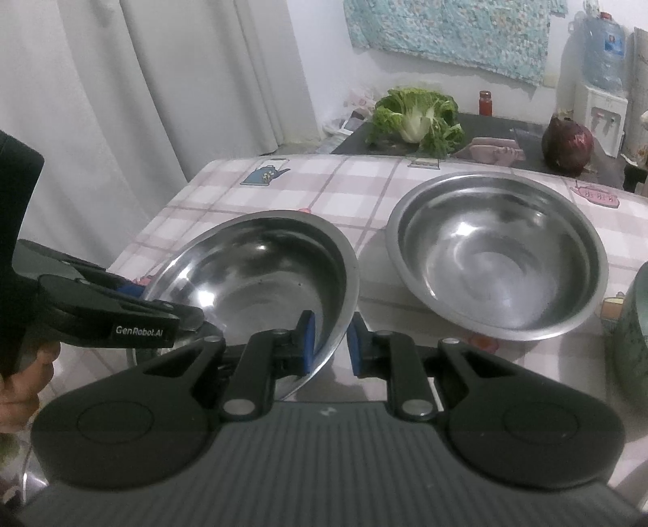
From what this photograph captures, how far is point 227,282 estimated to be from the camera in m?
0.211

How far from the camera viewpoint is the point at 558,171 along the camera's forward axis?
0.367 metres

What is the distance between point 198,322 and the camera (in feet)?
0.574

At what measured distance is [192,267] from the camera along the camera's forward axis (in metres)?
0.206

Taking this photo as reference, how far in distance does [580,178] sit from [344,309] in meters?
0.466

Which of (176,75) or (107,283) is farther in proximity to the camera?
(176,75)

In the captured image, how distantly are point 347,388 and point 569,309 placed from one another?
156 mm

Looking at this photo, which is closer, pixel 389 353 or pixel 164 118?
pixel 389 353

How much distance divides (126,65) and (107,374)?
1.160 m

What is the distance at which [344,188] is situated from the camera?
1.138 ft

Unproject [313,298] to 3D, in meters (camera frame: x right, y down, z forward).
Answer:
(-0.010, 0.032, 0.190)

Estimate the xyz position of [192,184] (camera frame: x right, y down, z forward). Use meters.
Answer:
(-0.225, -0.103, 0.455)

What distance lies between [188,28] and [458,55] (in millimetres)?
1470

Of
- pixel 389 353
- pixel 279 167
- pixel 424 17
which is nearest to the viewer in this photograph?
pixel 389 353

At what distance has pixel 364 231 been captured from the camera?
285 millimetres

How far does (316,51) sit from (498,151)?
1.384m

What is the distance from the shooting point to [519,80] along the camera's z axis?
51.65 inches

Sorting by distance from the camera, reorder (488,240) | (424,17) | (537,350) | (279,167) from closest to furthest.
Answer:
(537,350)
(488,240)
(279,167)
(424,17)

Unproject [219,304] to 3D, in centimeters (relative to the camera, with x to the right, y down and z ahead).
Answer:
(-7.8, 4.1, 20.5)

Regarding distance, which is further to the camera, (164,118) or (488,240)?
(164,118)

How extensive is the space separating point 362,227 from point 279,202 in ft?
0.383

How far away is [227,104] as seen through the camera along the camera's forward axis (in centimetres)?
135.2

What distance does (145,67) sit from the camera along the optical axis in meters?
0.892
